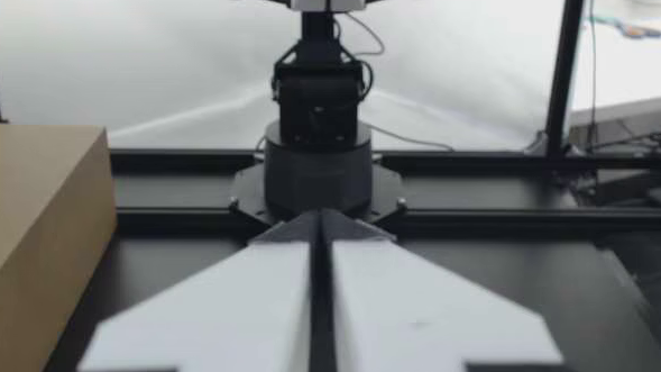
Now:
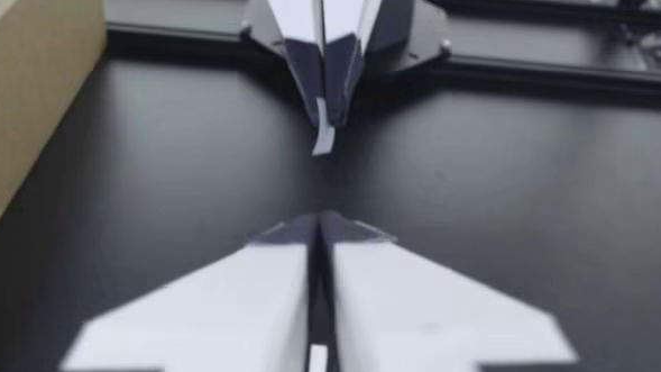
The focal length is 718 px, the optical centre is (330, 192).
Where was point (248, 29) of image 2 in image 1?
[236, 203]
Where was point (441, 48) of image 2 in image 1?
[398, 205]
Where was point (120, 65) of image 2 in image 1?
[129, 243]
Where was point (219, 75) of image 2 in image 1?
[214, 244]
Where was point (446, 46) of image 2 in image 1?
[402, 203]
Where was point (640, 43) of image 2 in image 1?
[570, 185]
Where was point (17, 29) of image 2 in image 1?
[52, 221]
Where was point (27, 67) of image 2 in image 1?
[58, 251]
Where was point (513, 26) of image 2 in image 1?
[460, 180]
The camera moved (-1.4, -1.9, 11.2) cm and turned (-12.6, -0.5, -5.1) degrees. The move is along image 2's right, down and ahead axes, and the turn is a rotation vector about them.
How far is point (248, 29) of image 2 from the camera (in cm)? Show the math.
Match in image 1: (236, 203)
Lens distortion: small
Corrected for the turn = (236, 203) rotated by (12.6, 0.5, 5.1) degrees = (247, 35)
Shift in y = 35 - 29 = 6 px, too small to triangulate
Estimated depth ≈ 67.4 cm
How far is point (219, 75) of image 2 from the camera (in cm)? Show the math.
Match in image 1: (214, 244)
Lens distortion: small
Corrected for the turn = (214, 244) rotated by (12.6, 0.5, 5.1) degrees = (222, 75)
Shift in x = 222 - 219 = 3 px, too small to triangulate
Estimated depth ≈ 64.8 cm
